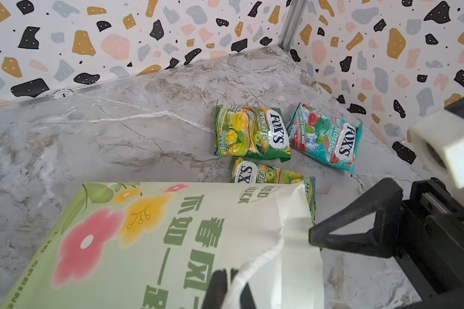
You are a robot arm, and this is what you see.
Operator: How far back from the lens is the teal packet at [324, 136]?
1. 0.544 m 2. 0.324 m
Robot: 1.
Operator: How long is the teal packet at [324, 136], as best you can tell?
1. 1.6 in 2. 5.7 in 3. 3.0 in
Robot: 2.
